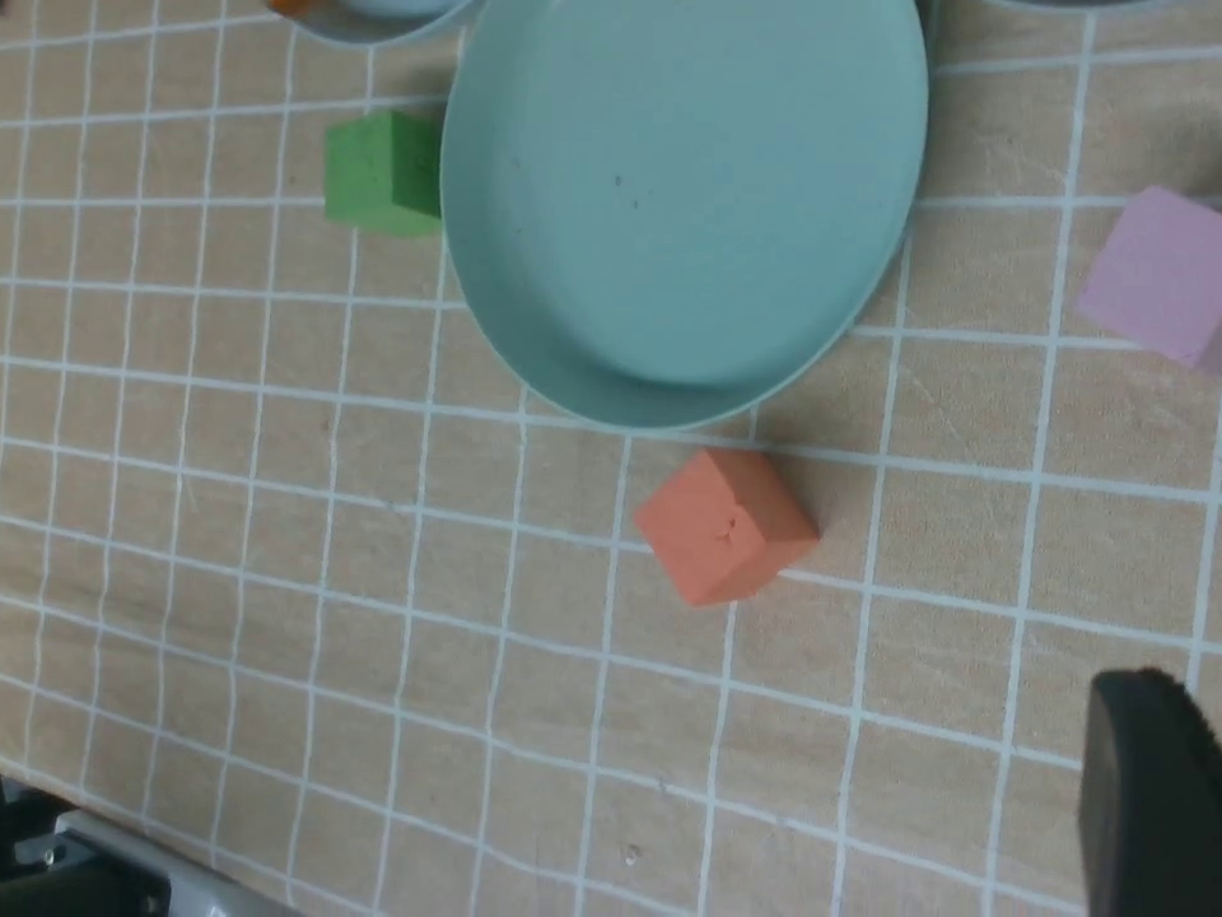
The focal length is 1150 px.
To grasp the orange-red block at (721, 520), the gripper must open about 1.8 inches.
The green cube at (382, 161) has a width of 1.7 inches.
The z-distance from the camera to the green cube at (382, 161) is 16.7 inches.
